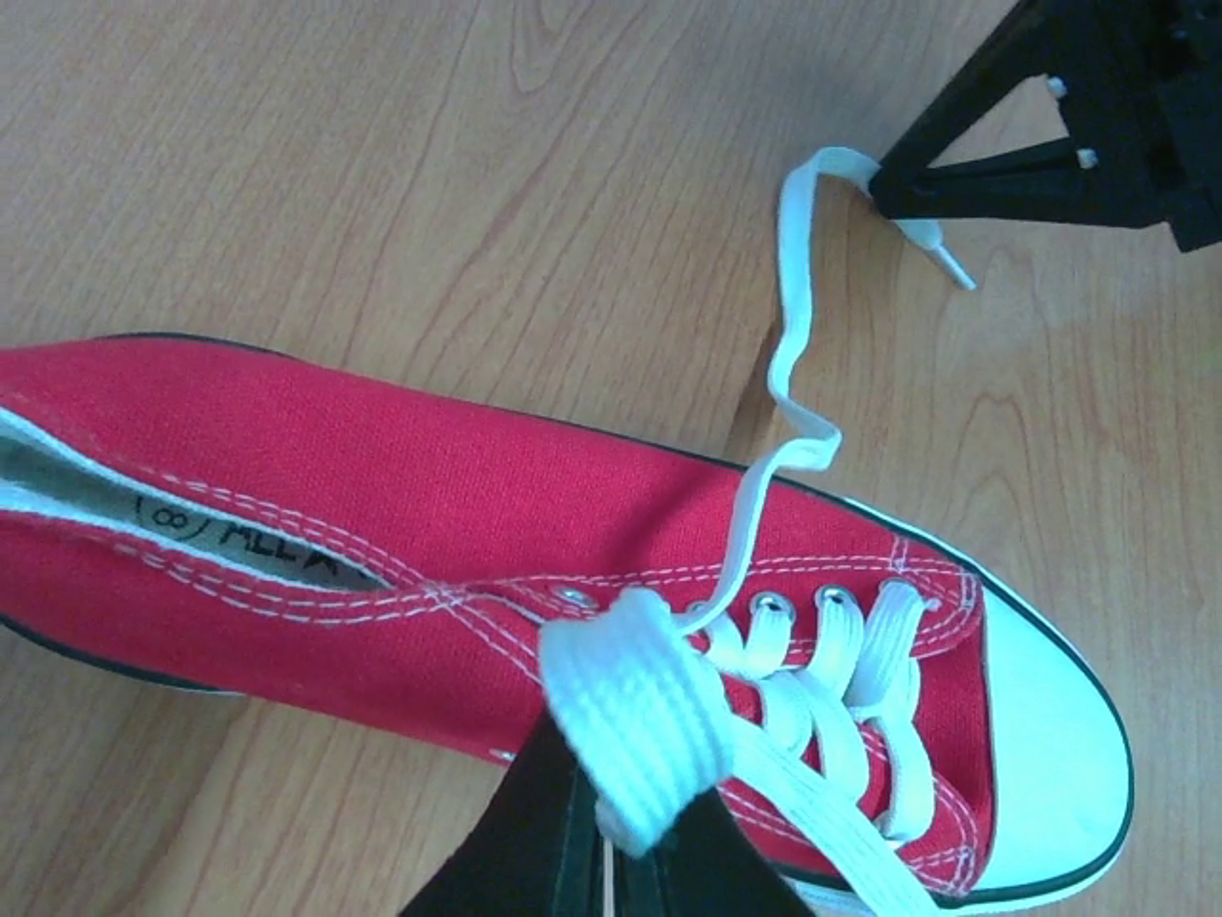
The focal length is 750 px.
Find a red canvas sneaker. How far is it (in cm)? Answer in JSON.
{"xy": [260, 524], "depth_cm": 12.1}
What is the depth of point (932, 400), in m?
0.236
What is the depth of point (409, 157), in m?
0.199
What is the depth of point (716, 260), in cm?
22.3
